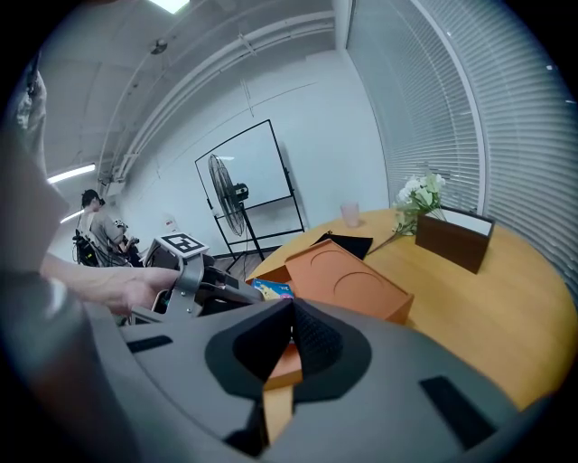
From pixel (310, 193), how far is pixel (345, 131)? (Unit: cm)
Around 84.2cm, point to point.
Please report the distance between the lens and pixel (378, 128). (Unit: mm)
Its depth is about 1037mm.
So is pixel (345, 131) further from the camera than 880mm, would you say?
Yep.
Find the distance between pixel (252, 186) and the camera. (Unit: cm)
I'd say 159.8cm.
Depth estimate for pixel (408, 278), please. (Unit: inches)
It's roughly 9.5in from the lens.
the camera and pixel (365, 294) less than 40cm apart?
Yep.
